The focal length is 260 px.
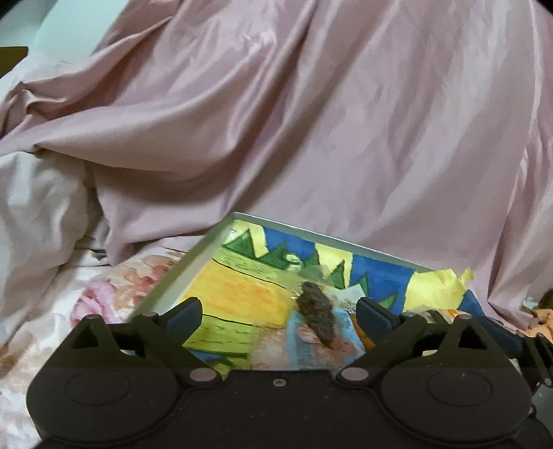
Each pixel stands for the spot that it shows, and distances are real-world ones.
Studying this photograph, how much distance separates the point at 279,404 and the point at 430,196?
17.08 inches

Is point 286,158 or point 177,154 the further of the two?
point 286,158

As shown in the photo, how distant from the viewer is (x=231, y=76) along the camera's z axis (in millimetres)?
266

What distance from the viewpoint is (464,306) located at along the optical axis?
26.9 centimetres

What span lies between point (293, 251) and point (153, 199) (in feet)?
0.66

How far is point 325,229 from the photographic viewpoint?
1.462 ft

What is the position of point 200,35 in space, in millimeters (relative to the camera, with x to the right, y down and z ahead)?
(-119, -309, 289)

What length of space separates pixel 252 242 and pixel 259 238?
12mm

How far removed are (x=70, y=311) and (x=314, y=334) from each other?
27.1 cm

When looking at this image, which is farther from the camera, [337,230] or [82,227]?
[337,230]

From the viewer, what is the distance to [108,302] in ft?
0.67

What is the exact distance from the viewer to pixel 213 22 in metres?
0.29

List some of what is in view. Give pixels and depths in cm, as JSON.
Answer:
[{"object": "pink satin cloth", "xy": [311, 121], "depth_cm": 40.8}, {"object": "shallow grey-rimmed tray", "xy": [321, 236], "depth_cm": 34.0}, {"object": "floral bedsheet", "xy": [114, 294], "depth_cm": 21.1}]

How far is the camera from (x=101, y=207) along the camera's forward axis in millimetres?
288

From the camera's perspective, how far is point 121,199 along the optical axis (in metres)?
0.28

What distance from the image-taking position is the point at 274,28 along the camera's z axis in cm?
29.3

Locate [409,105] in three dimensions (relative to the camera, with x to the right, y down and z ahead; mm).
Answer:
(218, -224, 352)

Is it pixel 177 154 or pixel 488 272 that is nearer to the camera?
pixel 177 154
